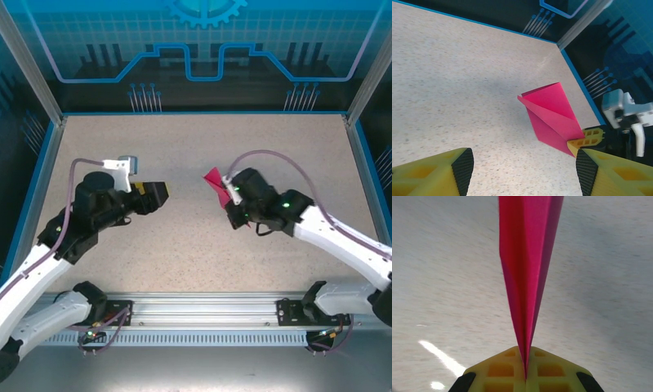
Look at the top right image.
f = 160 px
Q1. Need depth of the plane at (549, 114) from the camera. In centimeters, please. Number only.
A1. 26.3

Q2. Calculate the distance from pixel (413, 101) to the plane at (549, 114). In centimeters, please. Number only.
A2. 29.3

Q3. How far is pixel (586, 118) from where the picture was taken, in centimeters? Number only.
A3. 67.9

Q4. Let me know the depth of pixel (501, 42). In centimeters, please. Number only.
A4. 62.5

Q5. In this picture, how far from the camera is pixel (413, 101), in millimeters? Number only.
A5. 342

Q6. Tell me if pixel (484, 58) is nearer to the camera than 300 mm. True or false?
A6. false

